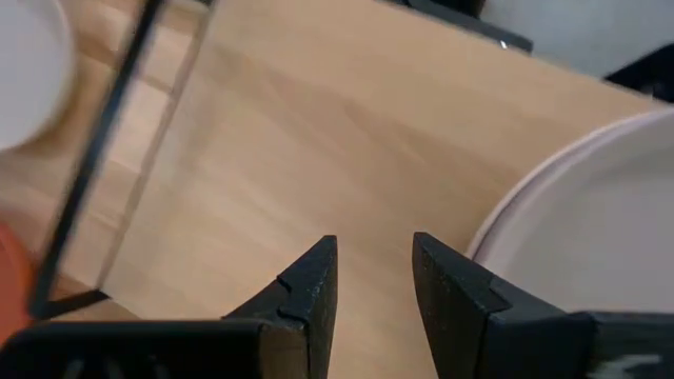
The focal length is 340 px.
Which is the more distant of the shelf board @ x=317, y=138 and point x=63, y=181?
[a] the shelf board @ x=317, y=138 [b] point x=63, y=181
b
Please estimate how far the shelf board @ x=317, y=138 lies from point x=63, y=181.
[a] 14.1 inches [b] 24.5 inches
a
Is it point x=261, y=354 or point x=82, y=142 that's closer to the camera?
[a] point x=261, y=354 [b] point x=82, y=142
a
